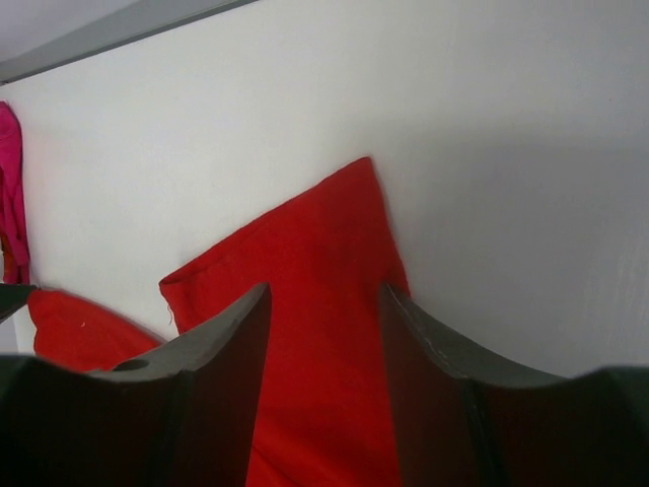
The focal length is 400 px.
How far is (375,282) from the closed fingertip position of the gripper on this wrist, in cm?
2.1

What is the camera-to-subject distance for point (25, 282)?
20.65 inches

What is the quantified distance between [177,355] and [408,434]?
0.059m

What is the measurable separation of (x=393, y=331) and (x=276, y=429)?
0.393 feet

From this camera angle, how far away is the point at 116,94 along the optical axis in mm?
279

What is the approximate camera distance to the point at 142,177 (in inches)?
10.65

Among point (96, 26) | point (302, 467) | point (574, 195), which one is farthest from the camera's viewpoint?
point (96, 26)

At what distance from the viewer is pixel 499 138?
117mm

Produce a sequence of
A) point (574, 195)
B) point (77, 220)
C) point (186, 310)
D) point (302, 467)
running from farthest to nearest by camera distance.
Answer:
point (77, 220) > point (186, 310) > point (302, 467) > point (574, 195)

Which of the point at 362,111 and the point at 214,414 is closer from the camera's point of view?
the point at 214,414

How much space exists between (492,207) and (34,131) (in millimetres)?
480

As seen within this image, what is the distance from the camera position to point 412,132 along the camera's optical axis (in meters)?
0.135

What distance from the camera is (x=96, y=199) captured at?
0.330m

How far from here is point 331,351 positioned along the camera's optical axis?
171mm

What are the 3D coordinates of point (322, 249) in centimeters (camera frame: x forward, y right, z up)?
(16.7, -0.1, 0.0)

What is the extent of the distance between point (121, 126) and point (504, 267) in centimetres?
27.3

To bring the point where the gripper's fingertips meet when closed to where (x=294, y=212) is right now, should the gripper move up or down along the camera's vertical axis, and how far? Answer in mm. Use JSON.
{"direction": "up", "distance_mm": 34}

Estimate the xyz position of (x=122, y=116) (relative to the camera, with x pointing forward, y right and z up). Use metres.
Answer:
(0.277, -0.144, 0.094)

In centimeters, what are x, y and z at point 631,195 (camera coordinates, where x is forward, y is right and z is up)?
(9.9, 7.7, 1.3)

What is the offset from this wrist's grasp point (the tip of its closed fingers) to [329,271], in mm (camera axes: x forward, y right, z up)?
(17, 3, 8)

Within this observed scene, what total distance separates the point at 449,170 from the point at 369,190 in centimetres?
3.1

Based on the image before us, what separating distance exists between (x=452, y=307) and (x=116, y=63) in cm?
27.8

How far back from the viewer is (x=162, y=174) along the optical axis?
251mm

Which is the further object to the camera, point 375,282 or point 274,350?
point 274,350

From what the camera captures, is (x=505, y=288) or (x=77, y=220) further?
(x=77, y=220)

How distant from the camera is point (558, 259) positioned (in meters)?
0.111

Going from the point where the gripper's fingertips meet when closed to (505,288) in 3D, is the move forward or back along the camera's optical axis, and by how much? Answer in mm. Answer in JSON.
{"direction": "back", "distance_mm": 27}
